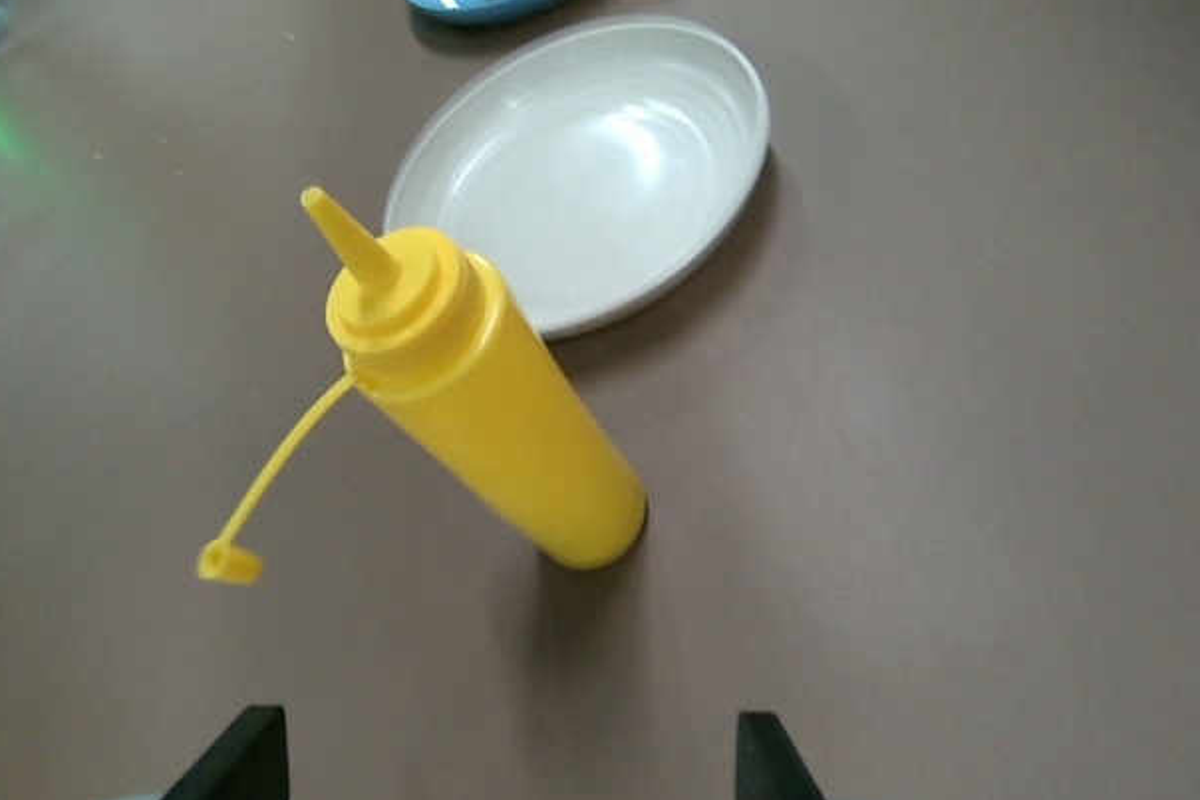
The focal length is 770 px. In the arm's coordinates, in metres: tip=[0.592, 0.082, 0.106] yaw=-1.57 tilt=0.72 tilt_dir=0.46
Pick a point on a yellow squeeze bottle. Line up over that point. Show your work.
Yellow squeeze bottle: pixel (426, 320)
Where the gripper would land: (654, 778)
Error right in the picture: about -0.005 m
Error up in the picture: about 0.080 m
Picture right, in the arm's axes = (cos(yaw), sin(yaw)) = (cos(-1.57), sin(-1.57)) = (0.001, -1.000)
Picture up, in the arm's axes = (-sin(yaw), cos(yaw)) = (1.000, 0.001)
Move = error right * picture right + error up * picture up = -0.005 * (0.001, -1.000) + 0.080 * (1.000, 0.001) = (0.080, 0.005) m
Target = tip + move = (0.592, 0.082) + (0.080, 0.005) = (0.672, 0.087) m
Length of the move = sqrt(0.080^2 + 0.005^2) = 0.080 m
Lined up before the move (within 0.02 m)? 0.080 >= 0.02, so no
